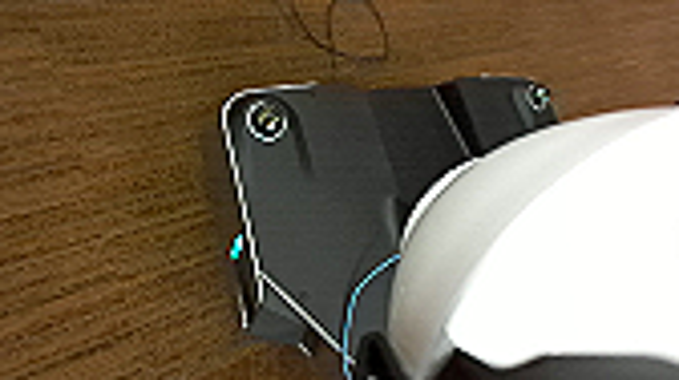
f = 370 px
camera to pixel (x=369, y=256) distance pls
I'd estimate 48.3 cm.
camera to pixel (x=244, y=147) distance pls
I'd estimate 47.7 cm.
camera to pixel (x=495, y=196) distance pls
I'd estimate 18.0 cm.
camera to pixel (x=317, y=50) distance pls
I'd estimate 90.1 cm.
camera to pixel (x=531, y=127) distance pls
I'd estimate 69.9 cm.
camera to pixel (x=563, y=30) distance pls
I'd estimate 129.9 cm.
